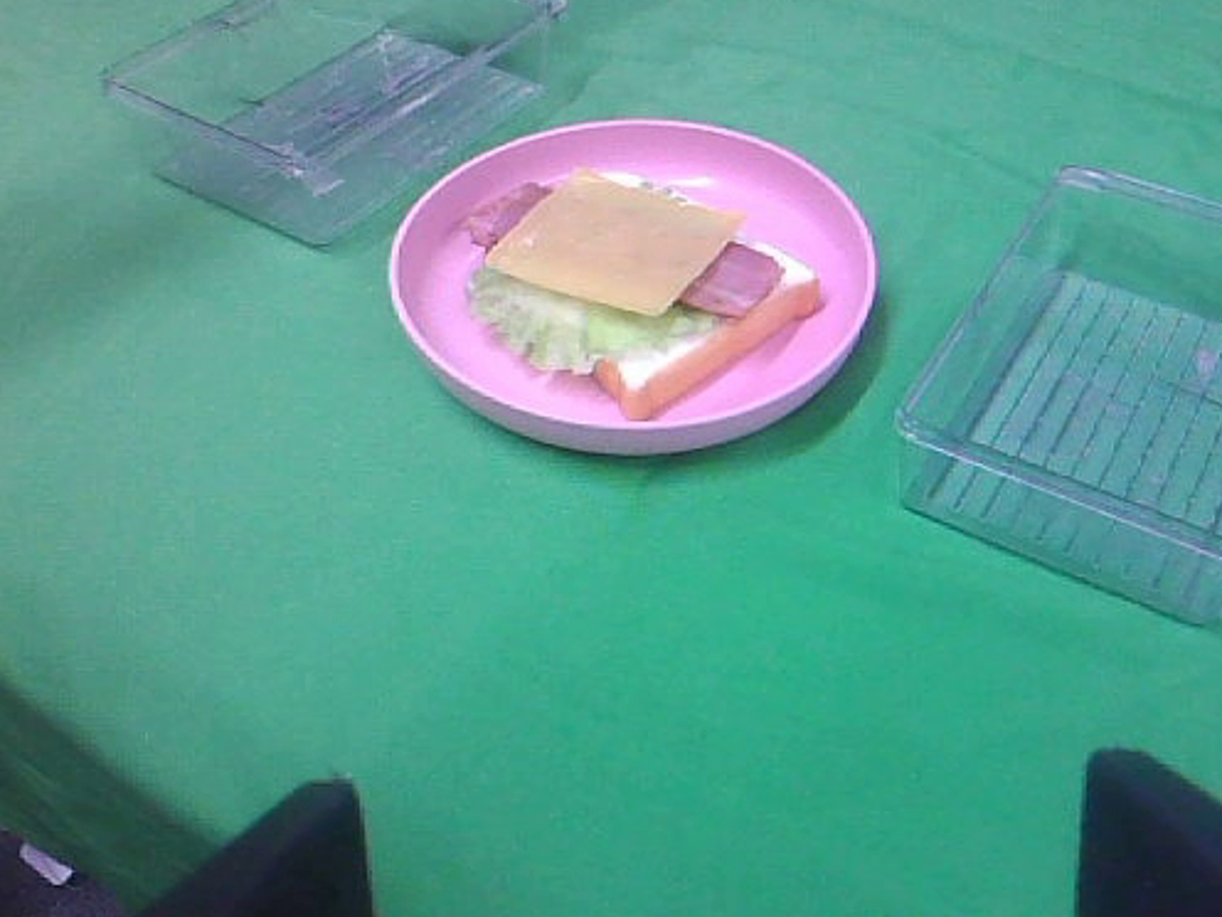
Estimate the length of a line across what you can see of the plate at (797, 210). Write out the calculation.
Physical size ≈ 20.0 cm
Edge pixels: (390, 287), (875, 287)
Apparent size = 875 - 390 = 485 px
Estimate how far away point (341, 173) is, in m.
0.606
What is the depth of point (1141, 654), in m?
0.429
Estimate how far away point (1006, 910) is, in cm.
36.6
